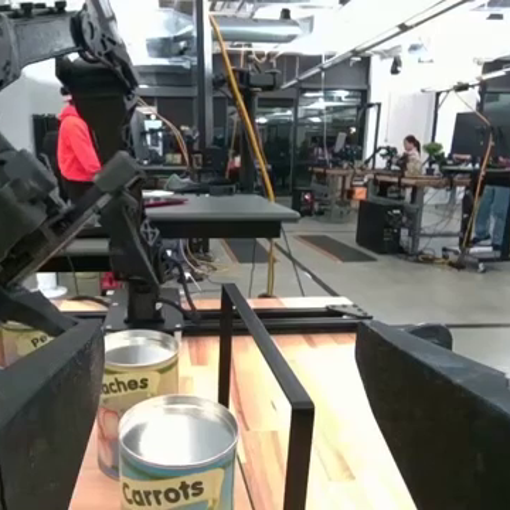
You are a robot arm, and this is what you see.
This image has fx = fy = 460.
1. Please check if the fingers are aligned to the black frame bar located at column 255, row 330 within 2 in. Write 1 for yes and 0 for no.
0
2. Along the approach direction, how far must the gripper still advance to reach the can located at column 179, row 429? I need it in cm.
11.7
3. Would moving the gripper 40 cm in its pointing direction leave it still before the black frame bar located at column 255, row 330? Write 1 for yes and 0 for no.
0
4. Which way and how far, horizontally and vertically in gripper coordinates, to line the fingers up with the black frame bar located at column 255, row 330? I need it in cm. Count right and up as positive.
[2.8, -8.8]
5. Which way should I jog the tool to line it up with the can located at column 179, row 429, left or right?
left
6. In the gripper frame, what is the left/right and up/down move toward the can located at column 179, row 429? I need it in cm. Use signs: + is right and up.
[-1.9, -13.0]
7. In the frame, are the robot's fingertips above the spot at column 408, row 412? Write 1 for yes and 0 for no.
1
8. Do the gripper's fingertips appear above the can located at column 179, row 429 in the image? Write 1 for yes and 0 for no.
1
